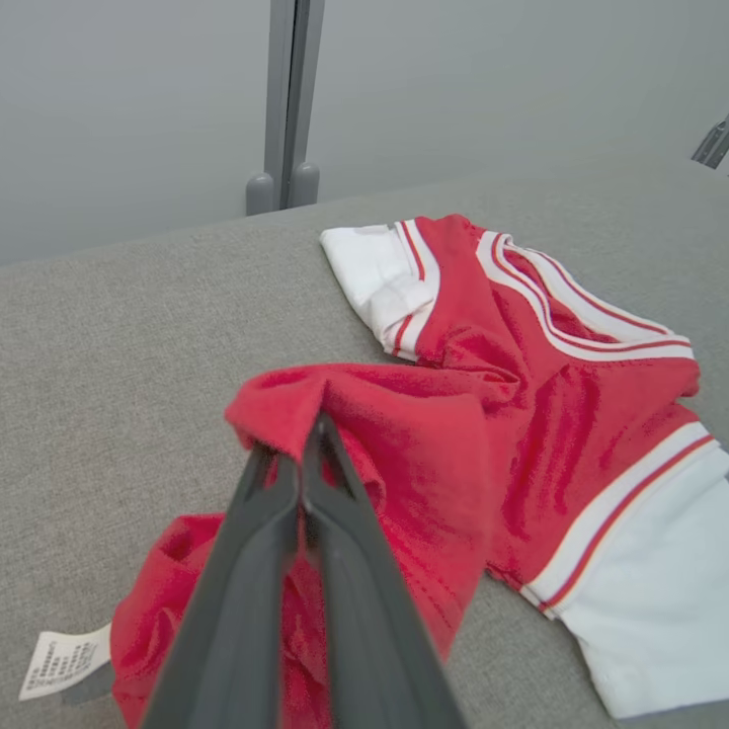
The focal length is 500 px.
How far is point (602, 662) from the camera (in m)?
0.197
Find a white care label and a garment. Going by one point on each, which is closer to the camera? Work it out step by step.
White care label: at (64, 662), depth: about 18.2 cm
Garment: at (571, 424), depth: about 26.1 cm
Compare the depths: 18.2 < 26.1
Answer: white care label
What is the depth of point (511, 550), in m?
0.215
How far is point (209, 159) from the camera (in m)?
0.600
